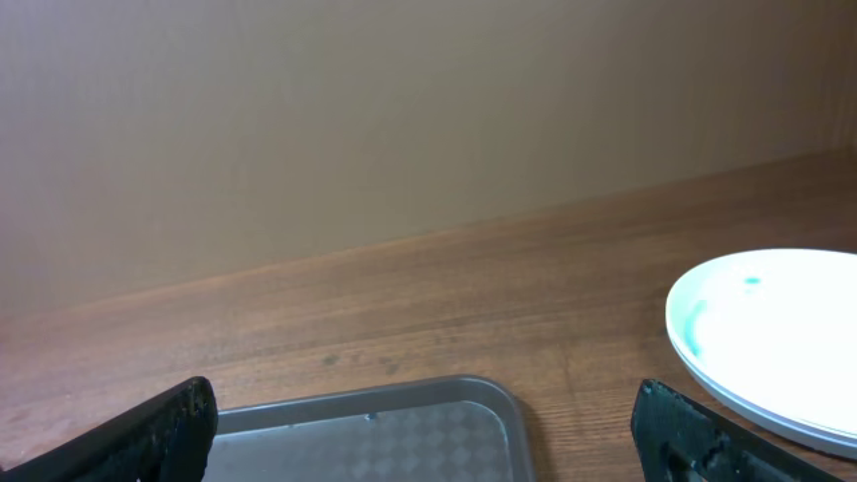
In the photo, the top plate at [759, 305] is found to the right of the gripper.
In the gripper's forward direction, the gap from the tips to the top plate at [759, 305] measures 21.9 cm.
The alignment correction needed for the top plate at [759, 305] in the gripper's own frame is 26.5 cm right and 11.9 cm down.
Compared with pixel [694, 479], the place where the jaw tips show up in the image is higher.
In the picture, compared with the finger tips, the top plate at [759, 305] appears higher.
